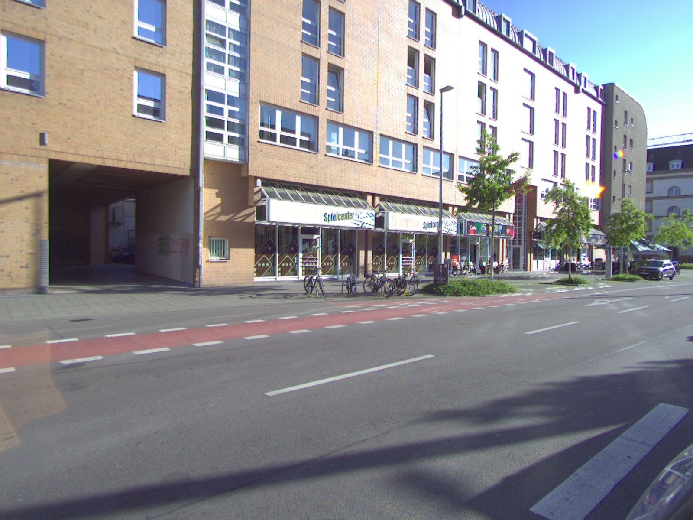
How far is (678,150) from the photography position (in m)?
75.1

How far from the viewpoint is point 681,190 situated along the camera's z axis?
2833 inches

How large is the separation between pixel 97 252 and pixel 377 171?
20.3 m

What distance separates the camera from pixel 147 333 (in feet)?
27.1

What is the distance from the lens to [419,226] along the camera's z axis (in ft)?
84.8

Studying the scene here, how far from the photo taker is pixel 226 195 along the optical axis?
18.7 metres

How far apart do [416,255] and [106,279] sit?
700 inches

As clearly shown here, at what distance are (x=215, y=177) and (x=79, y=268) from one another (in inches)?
438

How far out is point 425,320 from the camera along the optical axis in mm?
10340

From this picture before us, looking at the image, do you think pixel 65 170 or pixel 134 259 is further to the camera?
pixel 134 259

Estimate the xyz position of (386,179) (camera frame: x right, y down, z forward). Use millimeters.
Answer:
(2287, -4429, 24571)

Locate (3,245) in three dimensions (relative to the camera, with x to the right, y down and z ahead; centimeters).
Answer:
(-1068, -45, 1303)

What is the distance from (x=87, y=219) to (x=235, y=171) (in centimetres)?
1597

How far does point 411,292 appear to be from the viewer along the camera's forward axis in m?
18.0

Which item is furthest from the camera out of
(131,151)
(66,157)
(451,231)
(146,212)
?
(451,231)

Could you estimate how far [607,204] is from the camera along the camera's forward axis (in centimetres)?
4791

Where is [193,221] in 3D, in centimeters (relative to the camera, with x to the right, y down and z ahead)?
(-622, -150, 1729)

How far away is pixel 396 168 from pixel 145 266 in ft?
48.4

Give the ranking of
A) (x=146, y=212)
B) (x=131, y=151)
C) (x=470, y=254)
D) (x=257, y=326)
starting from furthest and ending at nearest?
(x=470, y=254) > (x=146, y=212) > (x=131, y=151) > (x=257, y=326)

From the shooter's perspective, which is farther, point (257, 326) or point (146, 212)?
point (146, 212)

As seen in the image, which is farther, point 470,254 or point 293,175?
point 470,254

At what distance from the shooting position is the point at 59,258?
25449 mm

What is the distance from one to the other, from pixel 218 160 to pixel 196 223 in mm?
3047
